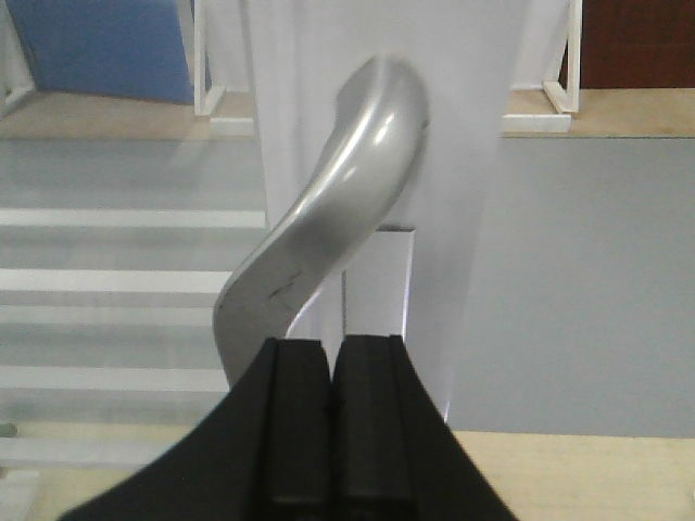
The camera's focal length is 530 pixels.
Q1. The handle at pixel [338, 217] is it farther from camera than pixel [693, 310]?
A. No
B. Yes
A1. A.

